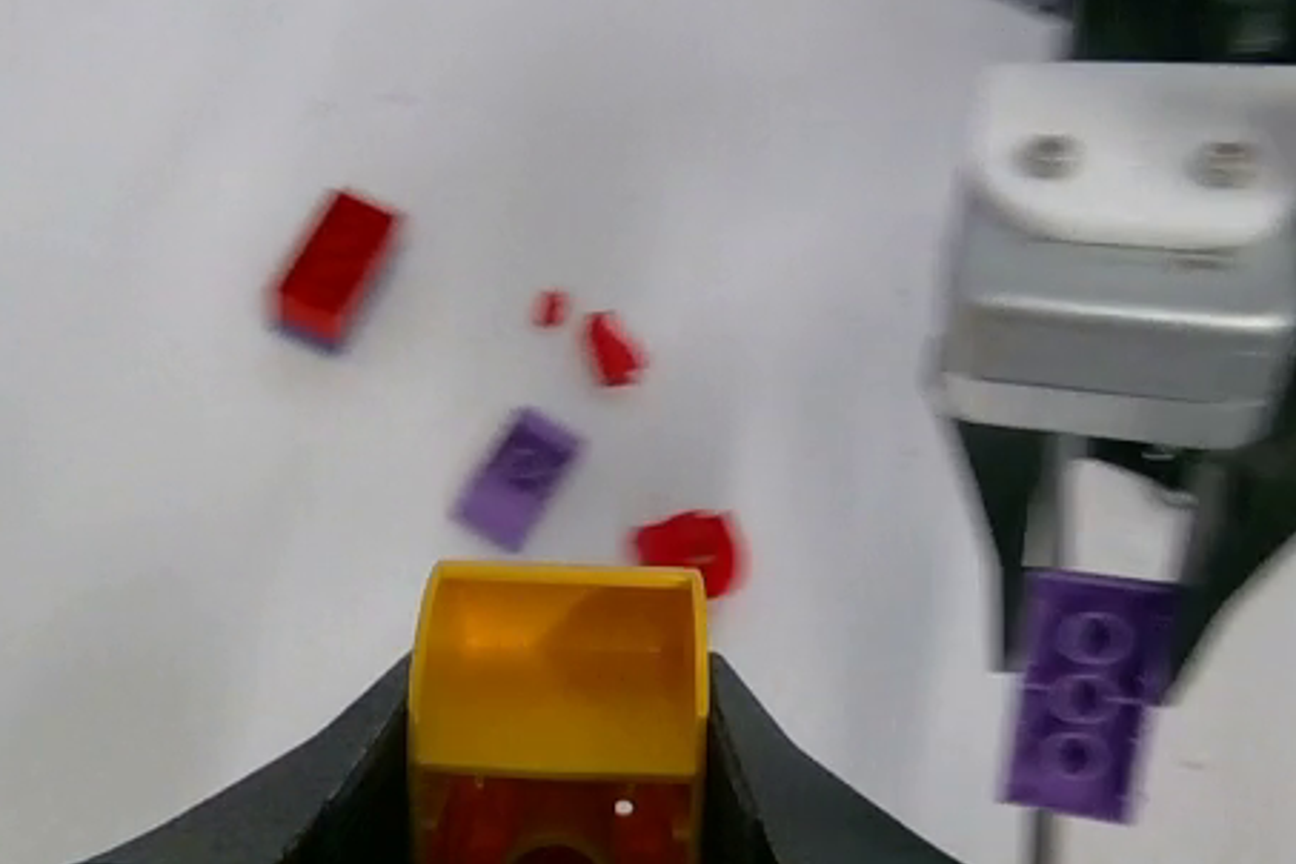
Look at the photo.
the red brick @ column 336, row 267 grip opening:
3 centimeters
the orange brick @ column 559, row 848 distance to camera:
12 centimeters
the red brick @ column 336, row 267 real-world length:
7 centimeters
estimated 3D distance, the orange brick @ column 559, row 848 to the red brick @ column 336, row 267:
39 centimeters
